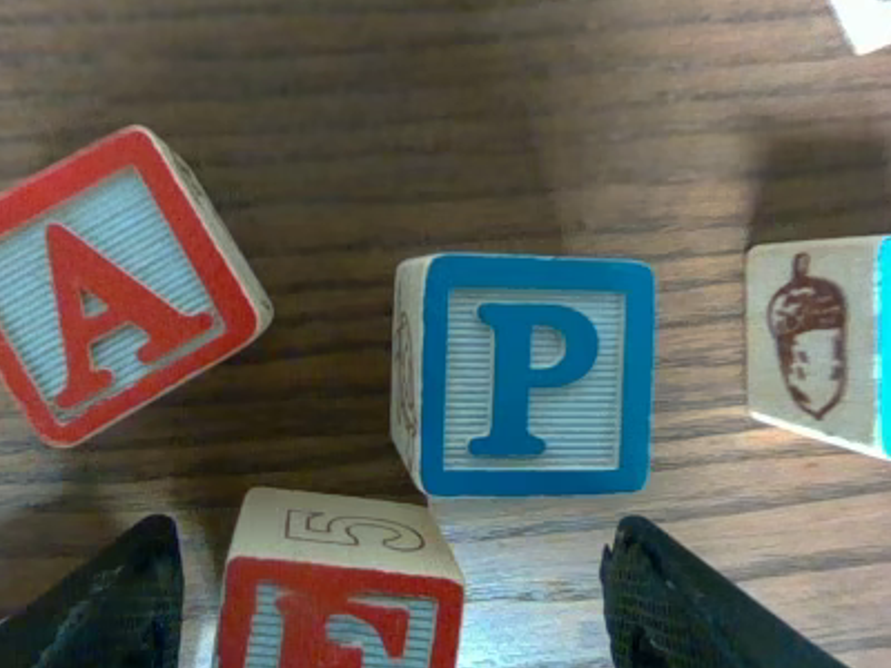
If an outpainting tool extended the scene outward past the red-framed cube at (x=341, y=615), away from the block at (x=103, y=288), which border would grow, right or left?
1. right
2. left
1
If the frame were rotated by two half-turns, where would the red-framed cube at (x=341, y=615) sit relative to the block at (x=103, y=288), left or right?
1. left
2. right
2
